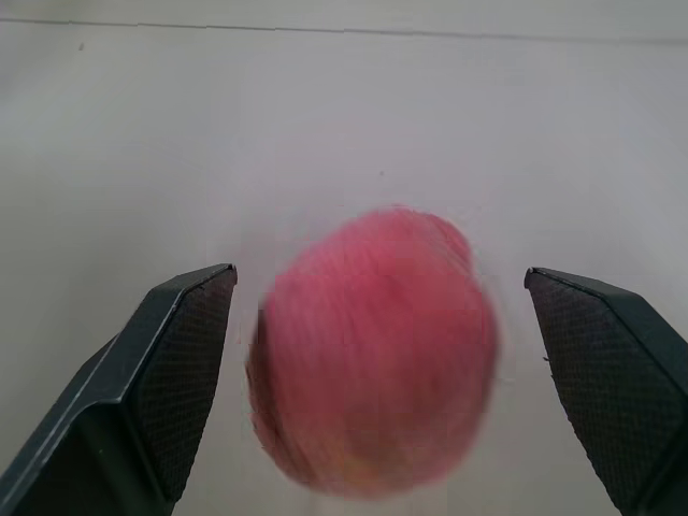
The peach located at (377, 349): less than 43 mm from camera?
no
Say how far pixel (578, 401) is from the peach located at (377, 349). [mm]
39
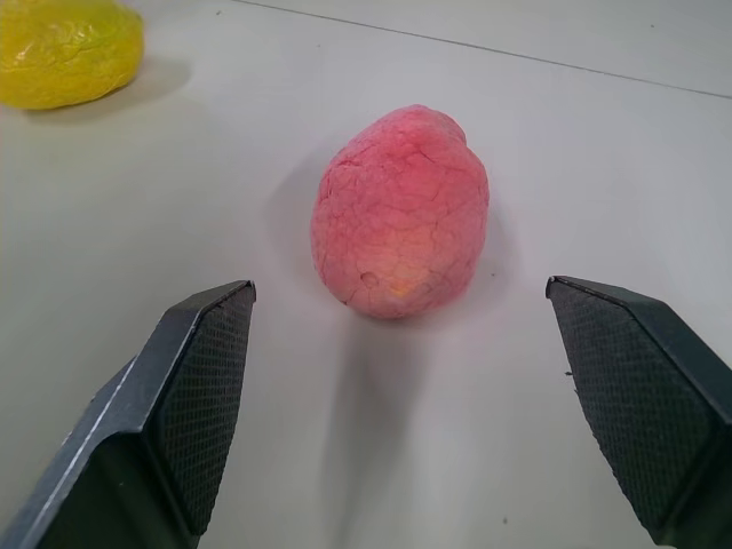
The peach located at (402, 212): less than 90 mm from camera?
no
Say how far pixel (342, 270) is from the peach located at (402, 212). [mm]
26
